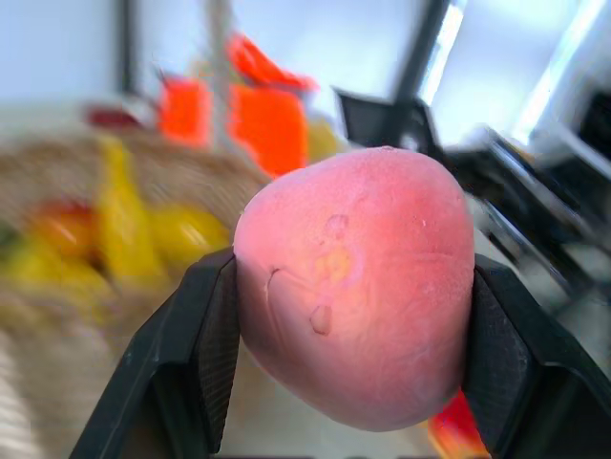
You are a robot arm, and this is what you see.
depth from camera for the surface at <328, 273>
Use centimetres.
It's roughly 7.5 cm from the lens.
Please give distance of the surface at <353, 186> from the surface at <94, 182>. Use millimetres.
It comes to 261 mm.
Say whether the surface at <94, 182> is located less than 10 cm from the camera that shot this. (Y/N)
N
